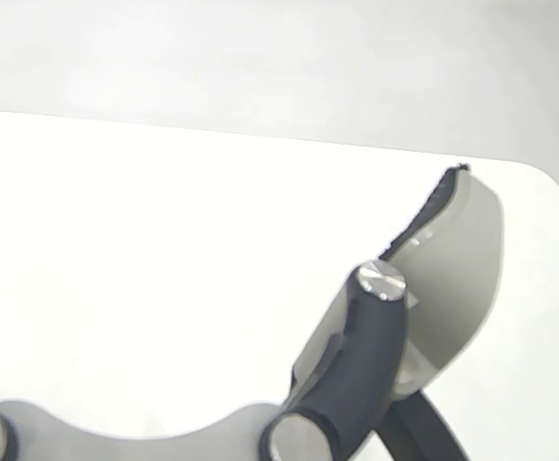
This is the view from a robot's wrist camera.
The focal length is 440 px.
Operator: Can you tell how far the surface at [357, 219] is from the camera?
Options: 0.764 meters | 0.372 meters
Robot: 0.372 meters
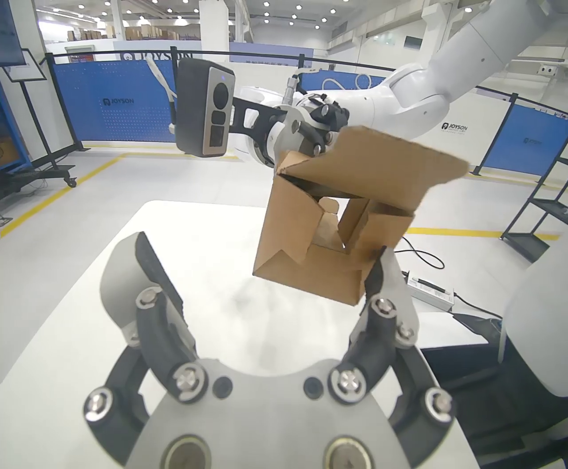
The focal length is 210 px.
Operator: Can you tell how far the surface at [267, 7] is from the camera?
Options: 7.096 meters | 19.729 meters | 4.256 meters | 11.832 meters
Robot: 4.256 meters
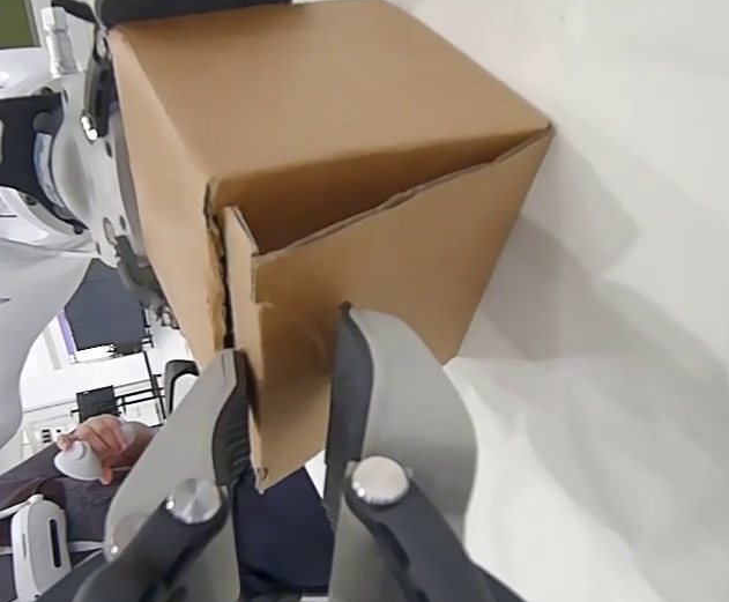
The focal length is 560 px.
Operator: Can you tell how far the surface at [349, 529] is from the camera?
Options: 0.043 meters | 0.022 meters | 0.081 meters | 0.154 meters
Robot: 0.081 meters
